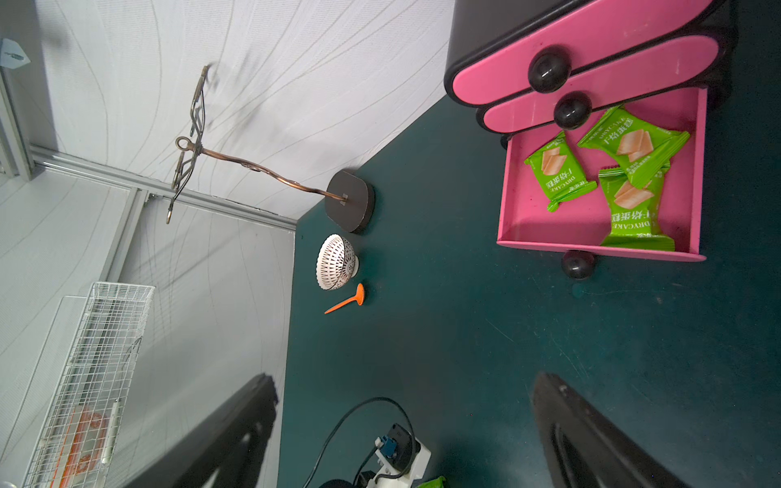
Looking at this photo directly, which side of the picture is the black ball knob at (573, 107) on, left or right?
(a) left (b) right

b

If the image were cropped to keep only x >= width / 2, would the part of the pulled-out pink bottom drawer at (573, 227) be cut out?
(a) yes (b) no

b

